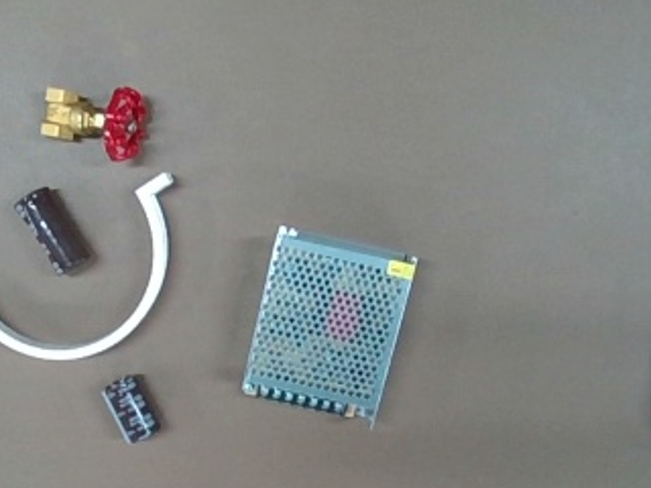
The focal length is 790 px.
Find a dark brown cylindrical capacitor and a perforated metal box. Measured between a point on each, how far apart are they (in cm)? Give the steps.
Dark brown cylindrical capacitor: at (41, 210), depth ≈ 57.3 cm
Perforated metal box: at (336, 295), depth ≈ 56.2 cm
Offset in the image plane ≈ 22.2 cm
Depth offset = 57.3 - 56.2 = 1.1 cm
Straight-line distance = √(offset in the image plane² + depth offset²) = √(22.2² + 1.1²) = 22.2 cm
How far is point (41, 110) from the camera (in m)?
0.583
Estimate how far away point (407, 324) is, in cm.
60.2
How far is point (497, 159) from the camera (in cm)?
57.6
